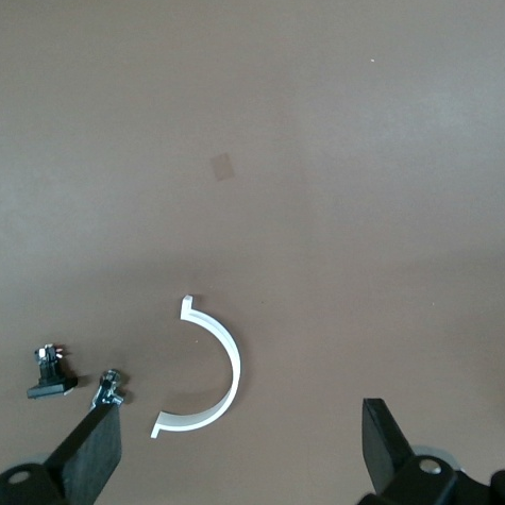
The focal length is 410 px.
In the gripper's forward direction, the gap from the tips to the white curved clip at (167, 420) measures 36.7 centimeters.
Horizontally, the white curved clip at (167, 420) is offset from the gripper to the left.
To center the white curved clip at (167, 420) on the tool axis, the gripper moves 12.6 centimeters to the left and 19.2 centimeters down.
